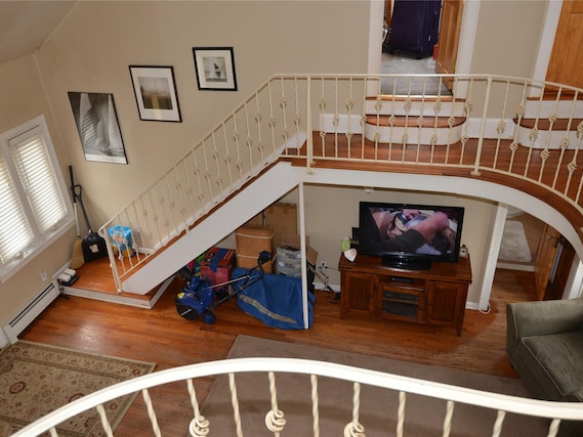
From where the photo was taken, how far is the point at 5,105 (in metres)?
5.47

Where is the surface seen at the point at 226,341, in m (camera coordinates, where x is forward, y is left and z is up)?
(5.58, 0.76, -1.44)

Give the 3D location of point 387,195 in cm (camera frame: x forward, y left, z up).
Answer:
(565, -113, 27)

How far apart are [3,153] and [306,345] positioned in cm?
417

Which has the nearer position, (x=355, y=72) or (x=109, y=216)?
(x=355, y=72)

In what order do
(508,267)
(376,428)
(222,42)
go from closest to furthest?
(376,428)
(222,42)
(508,267)

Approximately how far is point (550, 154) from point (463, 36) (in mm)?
1416

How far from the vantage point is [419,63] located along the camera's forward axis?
6.41m

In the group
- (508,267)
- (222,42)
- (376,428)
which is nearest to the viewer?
(376,428)

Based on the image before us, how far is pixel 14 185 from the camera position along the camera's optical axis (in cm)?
567

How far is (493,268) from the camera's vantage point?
5.67 m

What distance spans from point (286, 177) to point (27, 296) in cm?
379

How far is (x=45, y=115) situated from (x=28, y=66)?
632 mm

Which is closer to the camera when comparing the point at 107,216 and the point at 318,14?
the point at 318,14

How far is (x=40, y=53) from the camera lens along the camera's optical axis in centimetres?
585

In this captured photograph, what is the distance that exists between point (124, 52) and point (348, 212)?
329cm

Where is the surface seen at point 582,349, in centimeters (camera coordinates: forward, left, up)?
(448, -269, -121)

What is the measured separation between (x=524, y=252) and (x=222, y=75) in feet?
16.3

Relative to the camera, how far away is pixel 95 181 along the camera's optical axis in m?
6.66

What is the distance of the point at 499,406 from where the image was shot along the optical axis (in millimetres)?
1534

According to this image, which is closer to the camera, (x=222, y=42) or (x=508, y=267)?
(x=222, y=42)

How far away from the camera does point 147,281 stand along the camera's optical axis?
19.9 feet

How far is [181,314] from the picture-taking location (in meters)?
5.83
